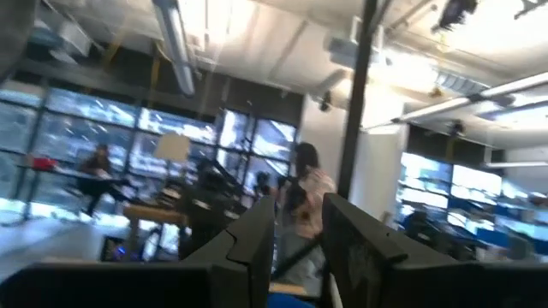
Operator: How far from the camera would you say point 450,107 is (feet)? Digits only.
Robot: 11.3
Operator: How far from the camera would you say point 462,44 is (feet)? Digits only.
Robot: 8.9
Operator: How far from the camera would you say point 219,20 is (feet)? Digits only.
Robot: 10.0
Operator: How far from the camera would you say point 246,44 is (feet)? Digits only.
Robot: 11.2
Operator: How far from the camera would you say point 419,141 is (feet)? Digits only.
Robot: 14.7
Operator: How far from the camera would you say point 366,295 is (feet)? Digits only.
Robot: 0.2
